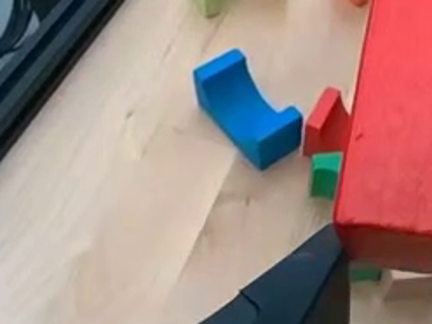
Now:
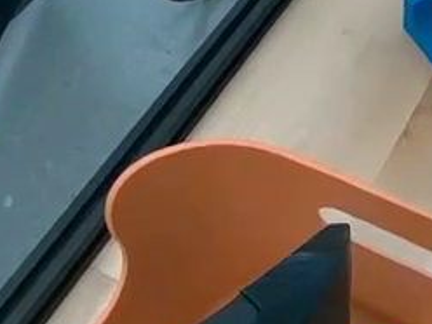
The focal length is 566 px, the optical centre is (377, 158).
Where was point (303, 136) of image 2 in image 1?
[79, 248]
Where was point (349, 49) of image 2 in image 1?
[134, 134]
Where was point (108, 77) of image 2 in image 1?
out of view
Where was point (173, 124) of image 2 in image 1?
out of view
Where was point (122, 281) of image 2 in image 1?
out of view
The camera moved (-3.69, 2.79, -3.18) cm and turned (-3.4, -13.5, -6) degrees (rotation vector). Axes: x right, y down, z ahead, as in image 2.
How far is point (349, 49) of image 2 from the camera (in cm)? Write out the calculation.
Same point in image 1: (134, 134)
Lens distortion: small
Without the rotation = (134, 134) rotated by (3.4, 13.5, 6) degrees = (284, 86)
Shift in x = 284 - 349 = -65 px
Pixels from centre = 284 - 377 = -93 px
Depth = (focal length × move right - pixels from centre × move ahead) / shift = (566 × (-3.69) - (-93) × (-3.18)) / (-65) = (-2088.54 - 295.74) / (-65) = -2384.28 / (-65) = 36.7 cm
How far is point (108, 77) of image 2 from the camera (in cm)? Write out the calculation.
Same point in image 1: out of view, so can't triangulate
Depth ≈ 133.0 cm
